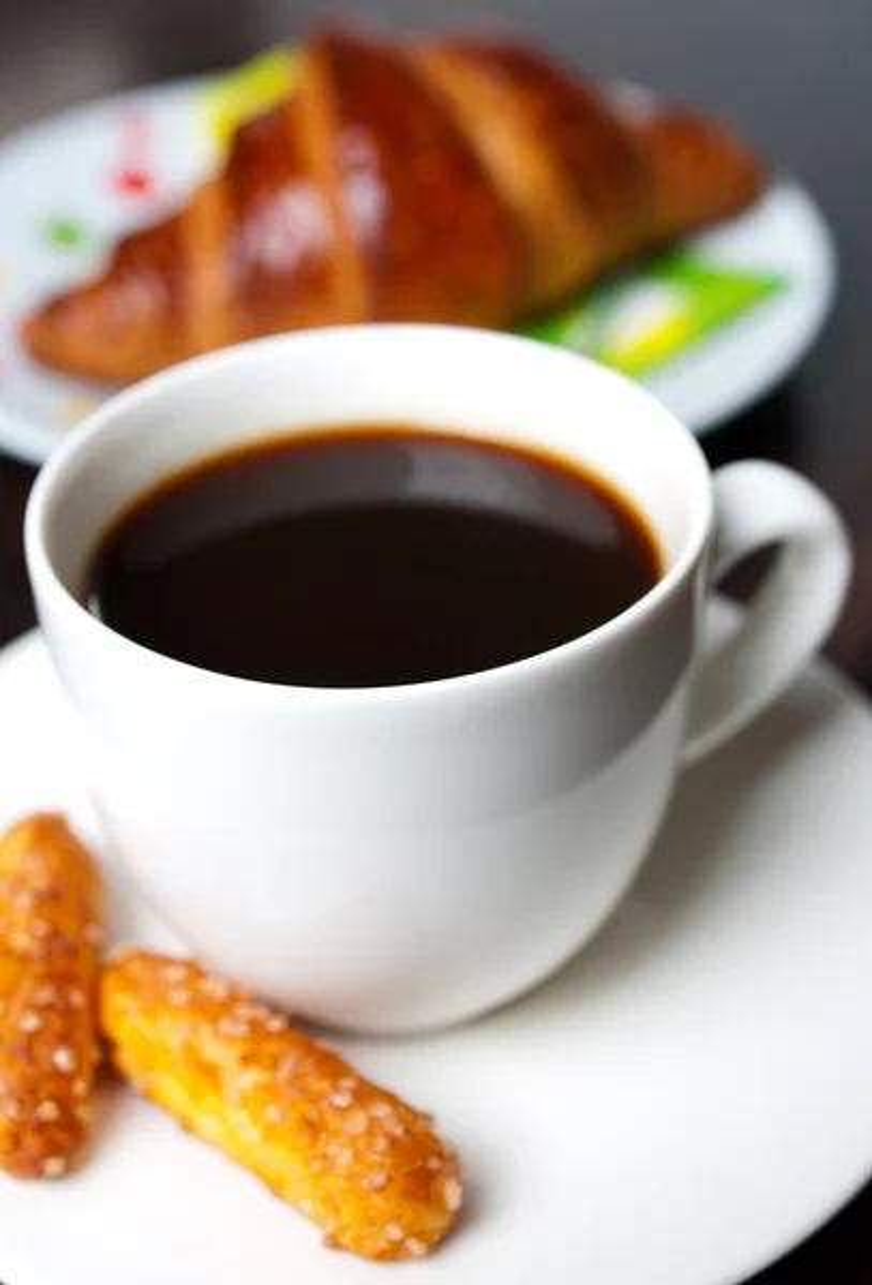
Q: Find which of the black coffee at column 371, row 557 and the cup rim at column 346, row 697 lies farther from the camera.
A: The black coffee is further.
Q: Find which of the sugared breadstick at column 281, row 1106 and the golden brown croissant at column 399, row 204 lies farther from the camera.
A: The golden brown croissant is further.
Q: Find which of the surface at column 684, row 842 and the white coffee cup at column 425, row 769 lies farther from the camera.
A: The surface at column 684, row 842 is further.
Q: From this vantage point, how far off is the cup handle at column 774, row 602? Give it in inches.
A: Around 15.0 inches.
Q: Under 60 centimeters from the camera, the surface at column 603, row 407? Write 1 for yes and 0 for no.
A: 1
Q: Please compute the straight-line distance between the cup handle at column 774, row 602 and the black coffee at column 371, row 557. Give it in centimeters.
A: Just about 5.7 centimeters.
